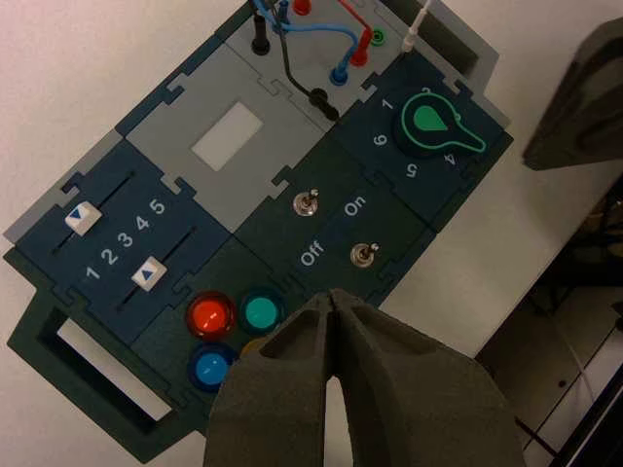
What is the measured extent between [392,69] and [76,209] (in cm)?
24.6

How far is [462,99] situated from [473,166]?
5.4 centimetres

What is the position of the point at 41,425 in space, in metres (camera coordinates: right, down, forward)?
(-0.222, 0.158, 0.338)

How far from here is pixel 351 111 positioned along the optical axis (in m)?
0.314

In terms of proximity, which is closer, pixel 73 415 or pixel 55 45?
pixel 73 415

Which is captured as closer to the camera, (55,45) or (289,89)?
(289,89)

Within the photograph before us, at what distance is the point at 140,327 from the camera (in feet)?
0.898

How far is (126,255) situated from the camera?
0.279 m

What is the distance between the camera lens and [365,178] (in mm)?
309

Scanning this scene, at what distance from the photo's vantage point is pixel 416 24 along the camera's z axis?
0.286 m

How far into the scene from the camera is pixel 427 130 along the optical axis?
0.296 m

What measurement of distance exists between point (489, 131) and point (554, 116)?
8.9cm

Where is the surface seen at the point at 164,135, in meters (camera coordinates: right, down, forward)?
(-0.103, -0.069, 0.293)

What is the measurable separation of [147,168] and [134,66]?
0.505 ft

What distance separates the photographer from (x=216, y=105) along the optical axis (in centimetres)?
30.1

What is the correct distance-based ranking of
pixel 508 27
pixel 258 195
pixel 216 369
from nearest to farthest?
pixel 216 369 < pixel 258 195 < pixel 508 27

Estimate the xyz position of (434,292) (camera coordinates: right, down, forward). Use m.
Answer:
(0.114, 0.055, 0.394)

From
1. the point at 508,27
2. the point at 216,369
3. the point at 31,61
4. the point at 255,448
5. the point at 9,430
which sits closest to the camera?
the point at 255,448

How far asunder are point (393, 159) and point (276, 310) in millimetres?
139

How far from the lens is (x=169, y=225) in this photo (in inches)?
11.24

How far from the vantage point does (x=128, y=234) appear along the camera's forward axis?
0.921ft

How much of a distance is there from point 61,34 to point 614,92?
429 mm

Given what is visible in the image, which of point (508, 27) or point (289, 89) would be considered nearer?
point (289, 89)
